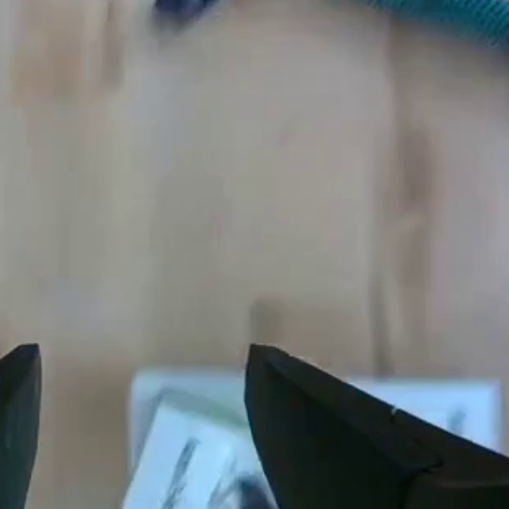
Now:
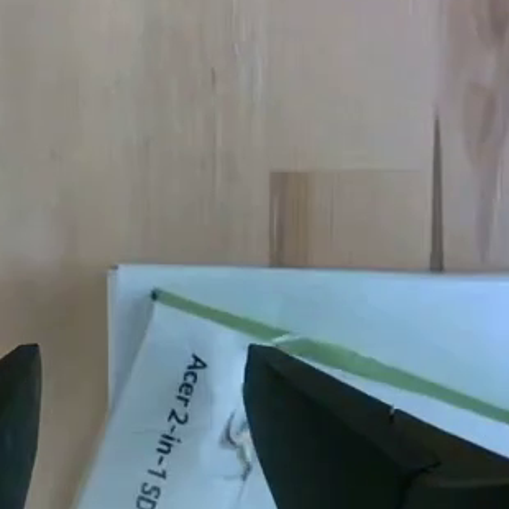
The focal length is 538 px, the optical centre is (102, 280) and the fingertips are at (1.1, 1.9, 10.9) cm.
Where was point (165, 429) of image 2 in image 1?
[167, 496]
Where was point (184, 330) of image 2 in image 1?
[184, 418]
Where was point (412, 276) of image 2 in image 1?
[362, 380]
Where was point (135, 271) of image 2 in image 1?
[148, 375]
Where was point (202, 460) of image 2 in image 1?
out of view
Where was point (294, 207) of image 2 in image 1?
[268, 329]
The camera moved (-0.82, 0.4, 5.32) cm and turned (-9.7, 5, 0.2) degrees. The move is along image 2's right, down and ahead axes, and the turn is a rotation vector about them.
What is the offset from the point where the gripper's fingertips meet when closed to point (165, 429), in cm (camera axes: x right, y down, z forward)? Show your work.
Match in image 1: (167, 496)
Lens distortion: small
With the camera's turn undone = (167, 496) rotated by (9.7, -5, -0.2) degrees = (118, 395)
Shift in x = 118 - 165 = -47 px
Pixels from centre = 118 - 102 = 16 px
Depth = (focal length · move right - pixels from centre · move ahead) / shift = (538 · (-0.82) - 16 · 5.32) / (-47) = (-441.16 - 85.12) / (-47) = -526.28 / (-47) = 11.2 cm
Right of the camera = (x - centre x) · depth / focal length = (165 - 102) · 11.2 / 538 = 1.3 cm
Down from the camera = (y - centre y) · depth / focal length = (429 - 280) · 11.2 / 538 = 3.1 cm
Offset = (right, down, depth) - fingertips = (1.3, 3.1, 11.2) - (1.1, 1.9, 10.9) = (0.2, 1.2, 0.3) cm
Would the fingertips close on that exact spot? maybe
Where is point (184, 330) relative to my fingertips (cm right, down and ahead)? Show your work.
Match in image 1: (184, 418)
Lens distortion: small
With the camera's turn undone = (184, 418) rotated by (9.7, -5, -0.2) degrees = (135, 323)
Shift in x = 135 - 184 = -49 px
Pixels from centre = 135 - 102 = 33 px
Depth = (focal length · move right - pixels from centre · move ahead) / shift = (538 · (-0.82) - 33 · 5.32) / (-49) = (-441.16 - 175.56) / (-49) = -616.72 / (-49) = 12.6 cm
Right of the camera = (x - centre x) · depth / focal length = (184 - 102) · 12.6 / 538 = 1.9 cm
Down from the camera = (y - centre y) · depth / focal length = (330 - 280) · 12.6 / 538 = 1.2 cm
Offset = (right, down, depth) - fingertips = (1.9, 1.2, 12.6) - (1.1, 1.9, 10.9) = (0.8, -0.7, 1.7) cm
Would the fingertips close on that exact spot? no
